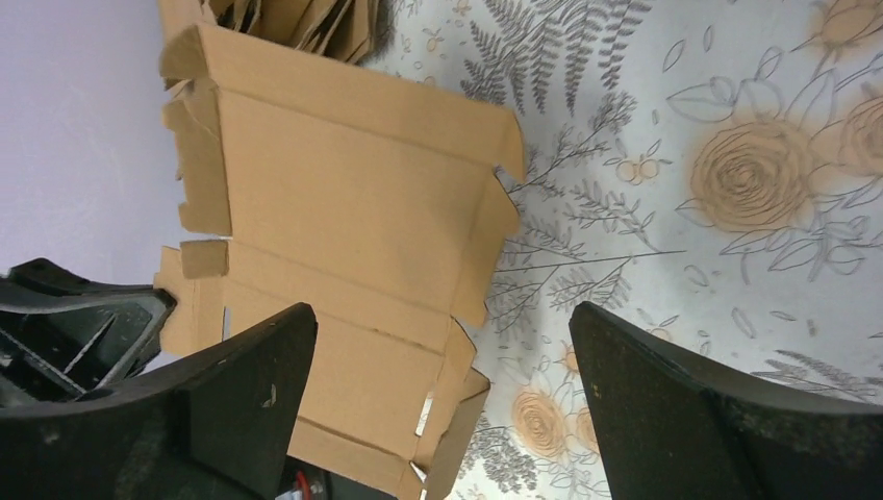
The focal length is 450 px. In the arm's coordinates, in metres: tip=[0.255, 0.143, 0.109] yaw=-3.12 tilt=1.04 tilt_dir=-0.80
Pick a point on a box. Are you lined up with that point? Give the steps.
Box: at (348, 198)
Spot straight below the gripper: (612, 265)
Error right in the image ~ -0.069 m
Error up in the image ~ 0.034 m
Image right, in the arm's axes = (cos(yaw), sin(yaw)) = (cos(-3.12), sin(-3.12)) = (-1.000, -0.022)
Image up, in the arm's axes = (-sin(yaw), cos(yaw)) = (0.022, -1.000)
Move = error right * image right + error up * image up = -0.069 * (-1.000, -0.022) + 0.034 * (0.022, -1.000) = (0.070, -0.032) m
Target = tip + move = (0.255, 0.143) + (0.070, -0.032) = (0.325, 0.111) m
Length of the move = sqrt(0.070**2 + (-0.032)**2) = 0.077 m
Lined up (within 0.02 m)? 0.077 >= 0.02, so no
